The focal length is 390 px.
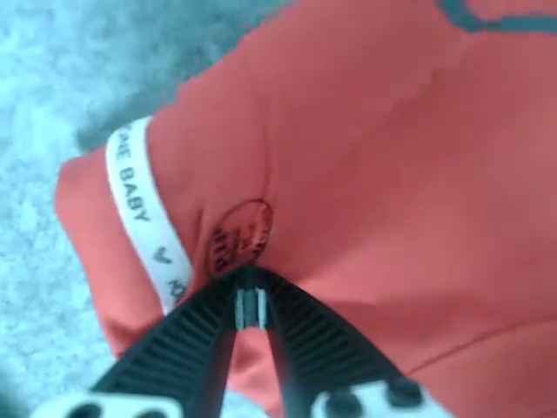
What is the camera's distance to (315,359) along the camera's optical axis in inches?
3.54

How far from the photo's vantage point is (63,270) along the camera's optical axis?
120mm

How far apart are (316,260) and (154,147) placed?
59 millimetres

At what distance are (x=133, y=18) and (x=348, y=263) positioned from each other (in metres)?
0.089

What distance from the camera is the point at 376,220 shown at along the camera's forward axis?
11.8 cm

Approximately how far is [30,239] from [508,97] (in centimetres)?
13.9

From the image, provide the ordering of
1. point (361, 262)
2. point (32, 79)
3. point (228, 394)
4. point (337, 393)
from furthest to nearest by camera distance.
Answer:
1. point (228, 394)
2. point (361, 262)
3. point (32, 79)
4. point (337, 393)

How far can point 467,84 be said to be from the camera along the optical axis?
0.101 m

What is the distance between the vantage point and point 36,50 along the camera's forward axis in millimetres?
96

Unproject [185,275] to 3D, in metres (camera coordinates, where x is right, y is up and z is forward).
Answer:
(-0.025, -0.018, 0.109)

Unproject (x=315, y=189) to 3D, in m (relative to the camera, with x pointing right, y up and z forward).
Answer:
(0.011, 0.006, 0.113)

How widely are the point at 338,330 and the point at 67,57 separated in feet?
0.311

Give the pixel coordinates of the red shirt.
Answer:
[383,156]

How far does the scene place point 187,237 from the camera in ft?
0.351

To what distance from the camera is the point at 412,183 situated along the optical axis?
11.3 centimetres

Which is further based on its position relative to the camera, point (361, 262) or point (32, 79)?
point (361, 262)

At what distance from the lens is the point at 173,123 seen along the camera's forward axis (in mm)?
100

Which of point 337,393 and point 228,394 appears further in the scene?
point 228,394
